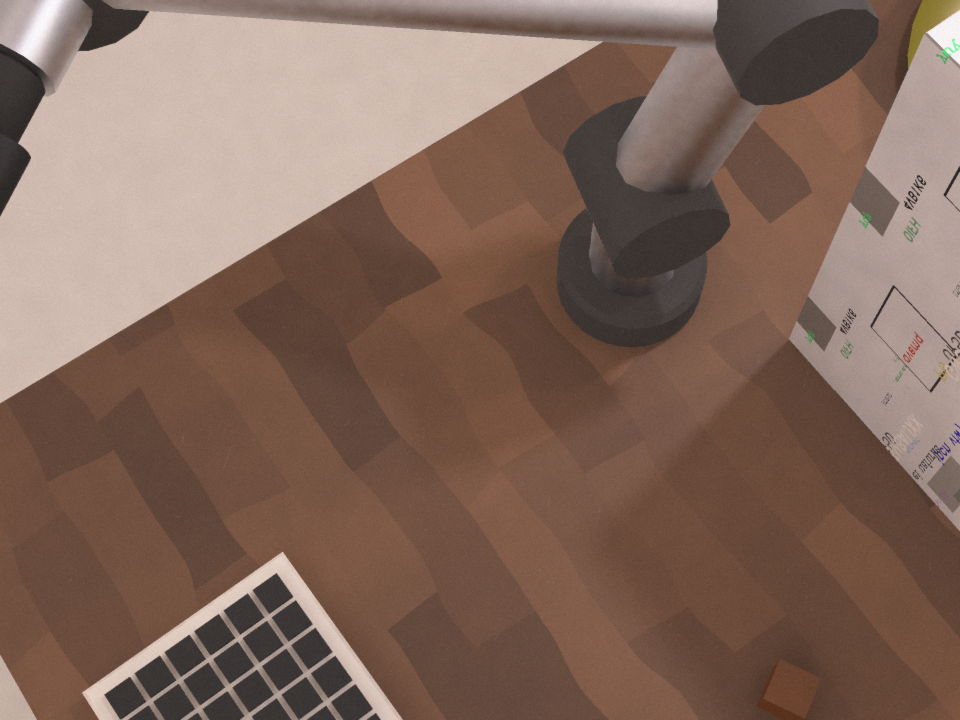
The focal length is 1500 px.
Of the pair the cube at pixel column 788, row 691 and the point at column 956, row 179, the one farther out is the cube at pixel column 788, row 691.
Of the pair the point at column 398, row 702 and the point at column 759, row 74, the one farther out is the point at column 398, row 702.
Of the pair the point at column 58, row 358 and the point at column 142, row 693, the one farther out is the point at column 58, row 358.
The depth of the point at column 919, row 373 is 78.1 centimetres.
